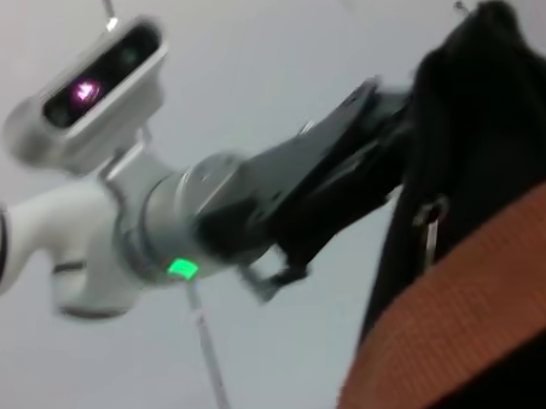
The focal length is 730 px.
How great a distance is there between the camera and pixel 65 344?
0.765 metres

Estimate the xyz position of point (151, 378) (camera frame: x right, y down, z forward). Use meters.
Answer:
(-0.130, 0.186, 0.784)

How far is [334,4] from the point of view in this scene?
2.742ft

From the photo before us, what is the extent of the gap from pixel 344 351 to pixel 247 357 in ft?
0.378

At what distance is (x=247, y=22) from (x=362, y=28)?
0.135 m

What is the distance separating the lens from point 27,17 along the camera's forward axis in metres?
0.759

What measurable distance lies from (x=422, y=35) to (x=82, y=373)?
53.6cm

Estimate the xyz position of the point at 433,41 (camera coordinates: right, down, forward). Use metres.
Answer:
(0.188, -0.191, 0.864)

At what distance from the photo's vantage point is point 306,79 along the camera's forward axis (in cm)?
82.8

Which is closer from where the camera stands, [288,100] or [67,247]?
[67,247]

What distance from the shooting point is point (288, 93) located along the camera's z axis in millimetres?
823

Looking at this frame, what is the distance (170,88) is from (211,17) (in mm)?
90

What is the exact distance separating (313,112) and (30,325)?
0.377 metres

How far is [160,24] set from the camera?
2.596 feet

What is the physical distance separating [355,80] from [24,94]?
0.355 meters

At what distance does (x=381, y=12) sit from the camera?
2.785ft

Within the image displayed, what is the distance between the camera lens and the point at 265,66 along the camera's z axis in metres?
0.818

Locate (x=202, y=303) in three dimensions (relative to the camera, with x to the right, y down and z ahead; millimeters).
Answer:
(-77, 108, 799)

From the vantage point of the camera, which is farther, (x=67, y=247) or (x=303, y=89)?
(x=303, y=89)

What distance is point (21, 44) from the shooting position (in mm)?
758

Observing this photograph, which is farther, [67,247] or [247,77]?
[247,77]
